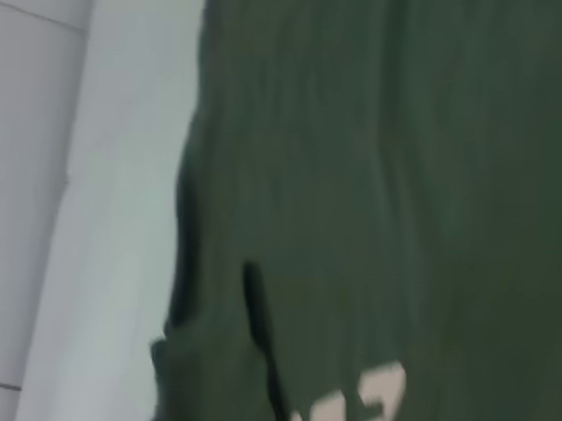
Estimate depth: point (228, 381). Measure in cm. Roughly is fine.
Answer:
about 53 centimetres
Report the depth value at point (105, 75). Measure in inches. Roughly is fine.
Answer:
about 41 inches
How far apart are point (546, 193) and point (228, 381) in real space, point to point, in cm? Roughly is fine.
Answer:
about 24 centimetres
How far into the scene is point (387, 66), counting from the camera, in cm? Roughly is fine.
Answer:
about 47 centimetres
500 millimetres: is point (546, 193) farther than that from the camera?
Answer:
no
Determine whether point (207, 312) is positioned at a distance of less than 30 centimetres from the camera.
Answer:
no
